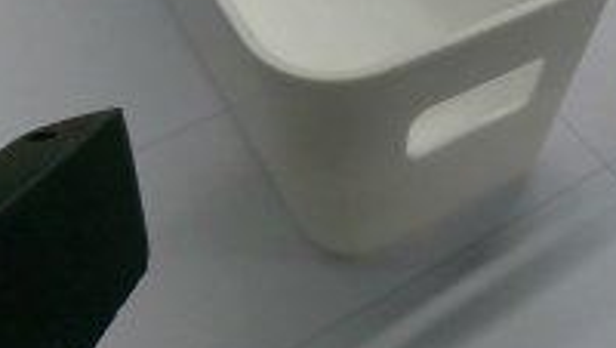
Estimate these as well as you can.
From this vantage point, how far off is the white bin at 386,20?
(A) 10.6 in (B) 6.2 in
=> (A) 10.6 in
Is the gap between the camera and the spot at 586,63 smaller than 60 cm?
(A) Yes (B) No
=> (A) Yes
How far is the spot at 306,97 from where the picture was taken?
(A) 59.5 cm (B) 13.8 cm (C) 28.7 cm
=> (B) 13.8 cm
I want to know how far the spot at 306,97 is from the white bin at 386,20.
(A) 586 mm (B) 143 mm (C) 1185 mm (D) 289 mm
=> (B) 143 mm
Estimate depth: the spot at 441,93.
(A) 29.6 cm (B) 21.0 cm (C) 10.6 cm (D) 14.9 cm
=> (D) 14.9 cm
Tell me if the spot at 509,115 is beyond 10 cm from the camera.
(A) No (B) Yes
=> (B) Yes
